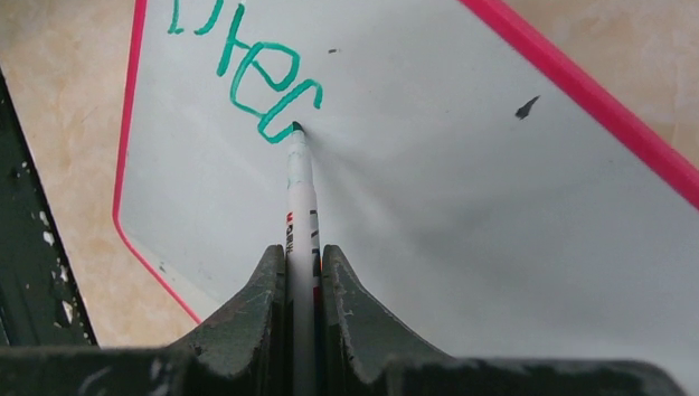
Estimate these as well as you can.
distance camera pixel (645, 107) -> It's 35.2 cm away.
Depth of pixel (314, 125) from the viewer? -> It's about 17.7 cm away.
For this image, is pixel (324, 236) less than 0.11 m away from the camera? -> No.
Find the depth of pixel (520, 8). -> Around 35.8 cm.
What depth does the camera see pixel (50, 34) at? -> The camera is 37.9 cm from pixel (50, 34).
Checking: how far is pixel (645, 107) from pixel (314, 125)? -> They're about 28.7 cm apart.
